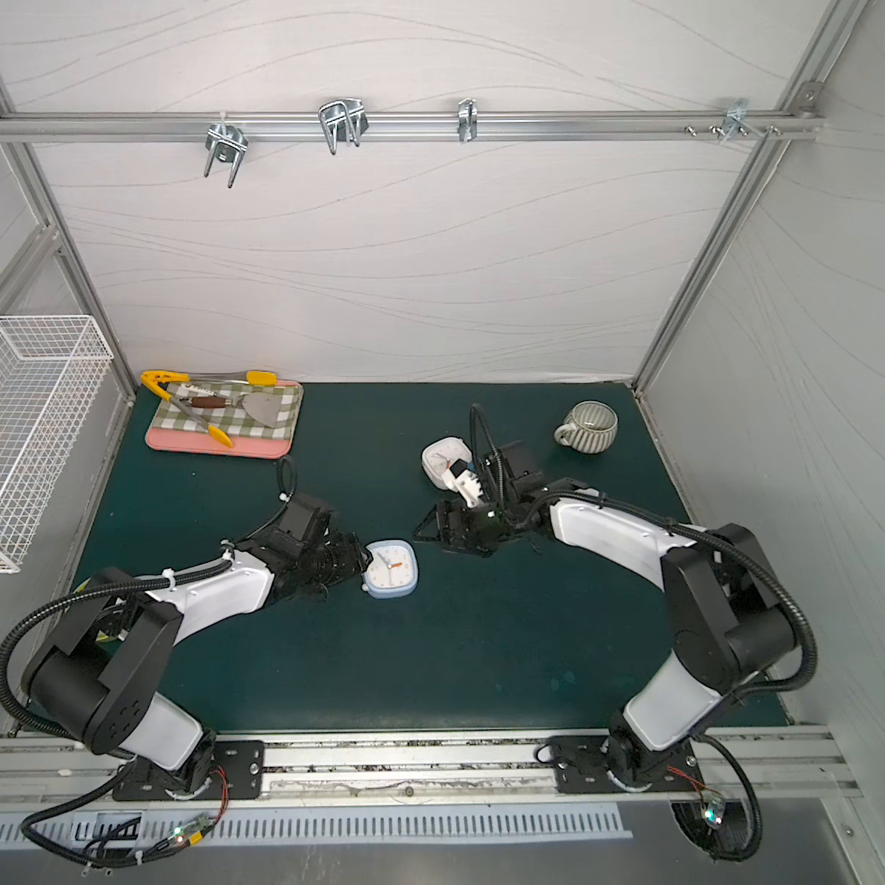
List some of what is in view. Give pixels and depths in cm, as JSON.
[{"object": "checkered green cloth", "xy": [289, 422], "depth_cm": 114.8}, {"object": "striped white ceramic mug", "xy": [591, 424], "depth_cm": 114.9}]
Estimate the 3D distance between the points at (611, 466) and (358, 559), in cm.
59.6
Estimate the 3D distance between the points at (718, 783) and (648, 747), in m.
0.23
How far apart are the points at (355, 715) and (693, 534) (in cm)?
53.7
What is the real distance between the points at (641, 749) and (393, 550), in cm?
44.3
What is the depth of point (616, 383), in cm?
126.3
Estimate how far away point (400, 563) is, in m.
0.92
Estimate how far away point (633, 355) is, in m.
1.22
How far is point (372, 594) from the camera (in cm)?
90.4
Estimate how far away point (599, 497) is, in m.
0.62
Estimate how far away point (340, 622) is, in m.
0.89
